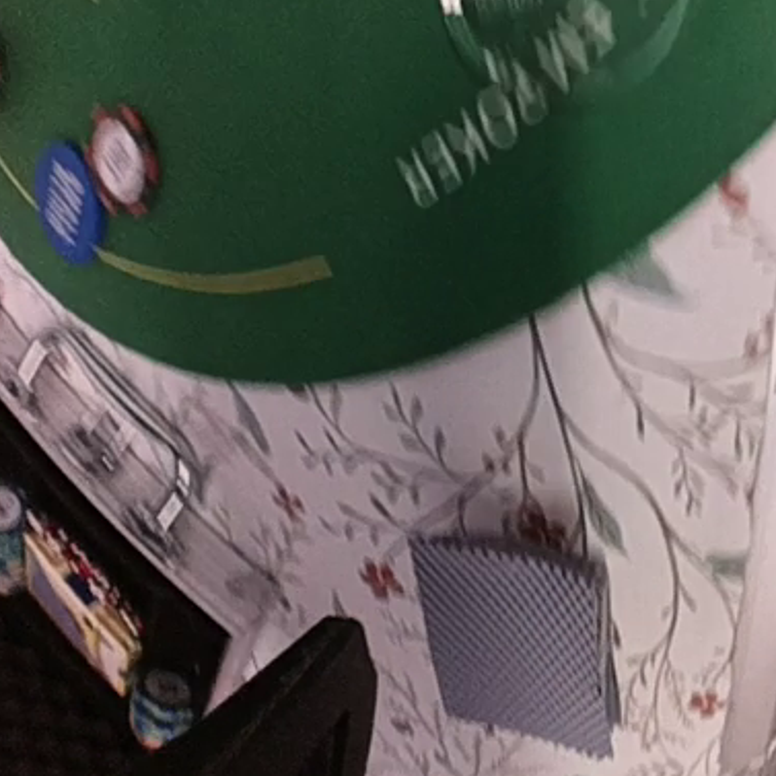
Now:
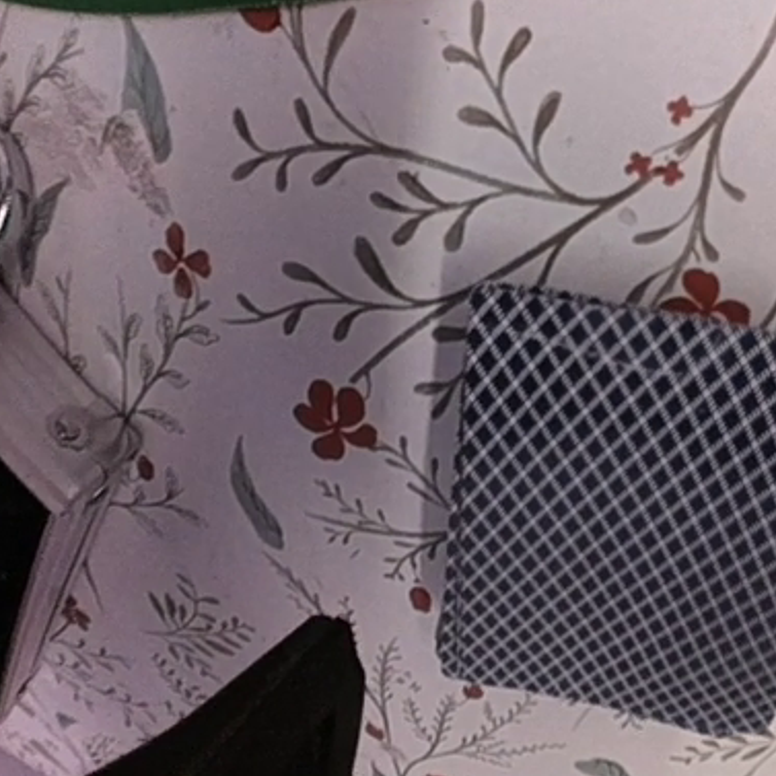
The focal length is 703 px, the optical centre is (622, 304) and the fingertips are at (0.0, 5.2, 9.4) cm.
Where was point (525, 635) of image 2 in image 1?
[483, 706]
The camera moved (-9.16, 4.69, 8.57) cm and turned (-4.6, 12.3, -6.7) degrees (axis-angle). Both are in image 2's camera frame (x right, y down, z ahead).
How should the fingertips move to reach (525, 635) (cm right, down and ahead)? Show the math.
Same point in image 1: (483, 706)
Lens distortion: too large to triangulate
Depth ≈ 11.9 cm
Right of the camera ≈ -1.8 cm
Down from the camera ≈ 6.1 cm
Offset = (right, down, depth) − fingertips = (-1.8, 6.1, 11.9) − (0.0, 5.2, 9.4) = (-1.8, 0.9, 2.5) cm
Between the fingers? no
